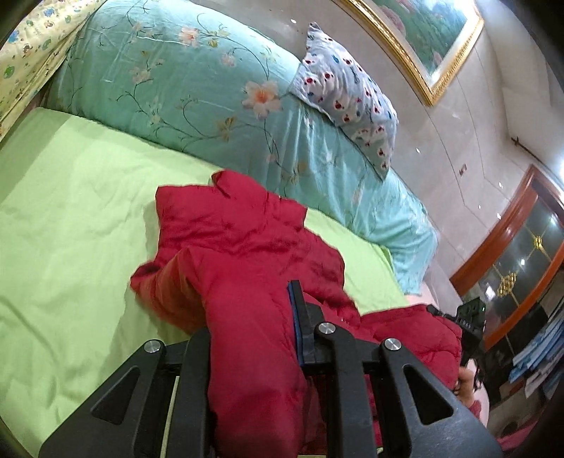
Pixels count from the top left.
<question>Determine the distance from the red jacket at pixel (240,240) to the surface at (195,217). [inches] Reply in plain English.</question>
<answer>The estimated distance from the surface at (195,217) to the red jacket at pixel (240,240) is 3.2 inches.</answer>
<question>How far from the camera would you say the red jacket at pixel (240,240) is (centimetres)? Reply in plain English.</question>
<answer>The distance between the lens and the red jacket at pixel (240,240) is 35.3 centimetres.</answer>
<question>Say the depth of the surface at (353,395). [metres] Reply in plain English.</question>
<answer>The surface at (353,395) has a depth from the camera of 0.047 metres.</answer>
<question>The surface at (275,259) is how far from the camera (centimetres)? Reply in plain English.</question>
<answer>From where the picture was taken, the surface at (275,259) is about 38.1 centimetres away.</answer>
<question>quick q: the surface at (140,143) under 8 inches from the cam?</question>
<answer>nope</answer>
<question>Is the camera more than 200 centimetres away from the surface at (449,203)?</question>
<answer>nope</answer>
